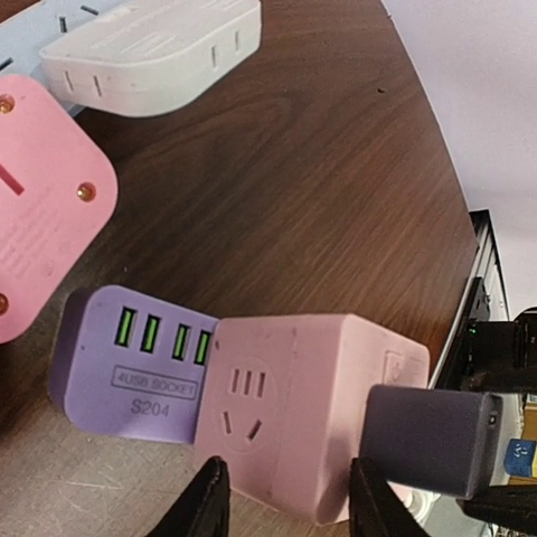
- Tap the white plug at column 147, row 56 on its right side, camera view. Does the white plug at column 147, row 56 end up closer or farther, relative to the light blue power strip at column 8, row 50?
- closer
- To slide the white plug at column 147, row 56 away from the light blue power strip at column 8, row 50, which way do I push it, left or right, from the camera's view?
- right
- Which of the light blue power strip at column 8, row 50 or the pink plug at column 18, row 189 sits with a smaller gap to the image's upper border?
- the light blue power strip
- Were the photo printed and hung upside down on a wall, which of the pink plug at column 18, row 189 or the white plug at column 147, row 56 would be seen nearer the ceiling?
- the pink plug
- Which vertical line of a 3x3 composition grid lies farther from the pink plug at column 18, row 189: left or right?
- right
